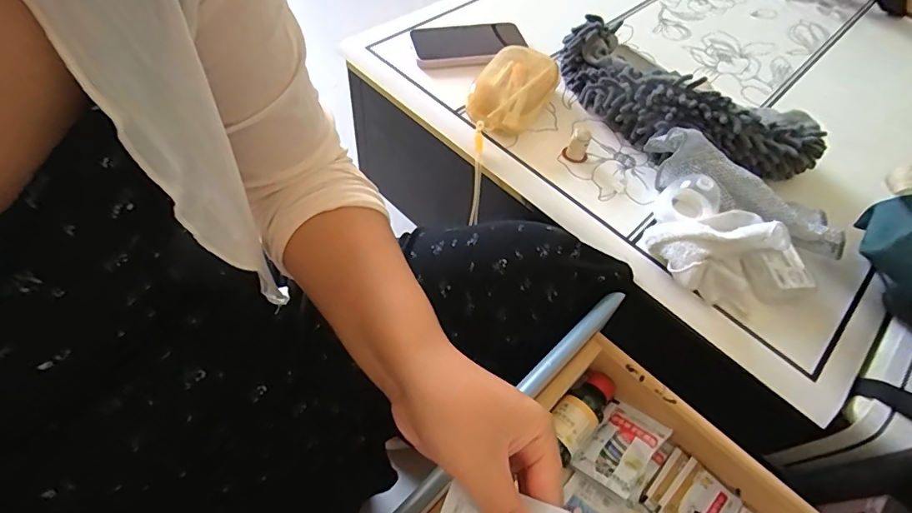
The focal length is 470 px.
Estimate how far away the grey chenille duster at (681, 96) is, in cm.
57.1
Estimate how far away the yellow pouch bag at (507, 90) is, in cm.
58.2
